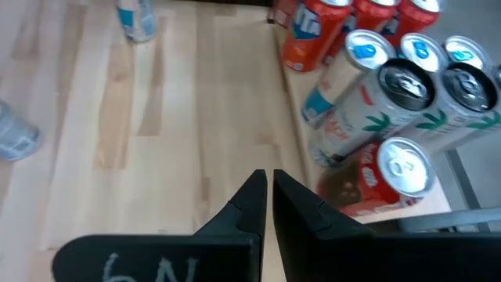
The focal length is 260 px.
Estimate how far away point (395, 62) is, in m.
0.222
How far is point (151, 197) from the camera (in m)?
0.332
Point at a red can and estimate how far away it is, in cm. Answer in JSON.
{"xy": [418, 14], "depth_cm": 32.3}
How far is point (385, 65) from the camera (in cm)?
21.9
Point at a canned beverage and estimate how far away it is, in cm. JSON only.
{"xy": [368, 52], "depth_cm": 25.2}
